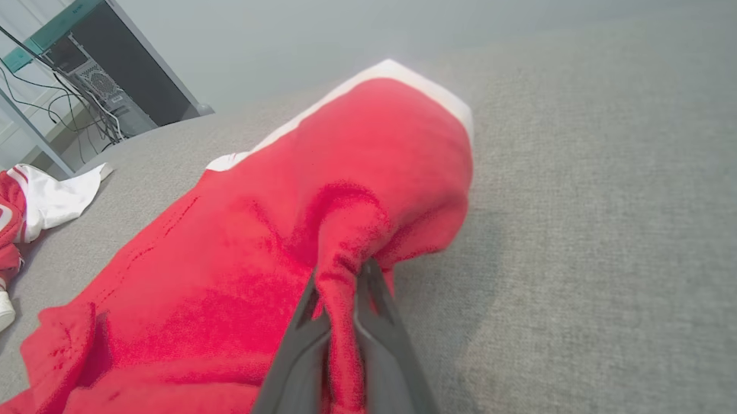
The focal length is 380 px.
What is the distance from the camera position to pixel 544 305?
5.02 inches

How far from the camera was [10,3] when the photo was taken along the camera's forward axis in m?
1.950

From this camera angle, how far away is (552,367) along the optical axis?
11.4cm

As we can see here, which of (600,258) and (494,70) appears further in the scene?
(494,70)

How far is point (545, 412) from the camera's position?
0.107m

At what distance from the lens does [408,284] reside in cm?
15.2

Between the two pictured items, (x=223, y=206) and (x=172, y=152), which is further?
(x=172, y=152)

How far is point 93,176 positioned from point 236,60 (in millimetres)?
388

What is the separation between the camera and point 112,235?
0.288 m

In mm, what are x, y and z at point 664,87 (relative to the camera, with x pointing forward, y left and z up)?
(178, -131, 53)

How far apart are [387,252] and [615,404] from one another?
76 mm

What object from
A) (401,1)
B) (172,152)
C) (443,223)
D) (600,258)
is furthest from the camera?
(401,1)

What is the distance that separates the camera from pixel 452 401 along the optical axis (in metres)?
0.117

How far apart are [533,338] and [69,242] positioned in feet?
1.236

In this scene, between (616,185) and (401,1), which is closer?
(616,185)

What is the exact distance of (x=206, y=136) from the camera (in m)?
0.358

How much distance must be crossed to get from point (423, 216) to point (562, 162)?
0.096 m

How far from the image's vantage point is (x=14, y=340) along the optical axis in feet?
0.817

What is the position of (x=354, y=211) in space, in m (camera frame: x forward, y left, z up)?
(0.092, 0.004, -0.001)

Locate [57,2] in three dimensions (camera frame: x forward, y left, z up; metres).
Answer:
(2.152, 1.856, 1.230)

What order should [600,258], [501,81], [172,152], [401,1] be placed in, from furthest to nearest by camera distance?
[401,1]
[172,152]
[501,81]
[600,258]

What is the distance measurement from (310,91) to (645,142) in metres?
0.257

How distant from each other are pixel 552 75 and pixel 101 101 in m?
1.602
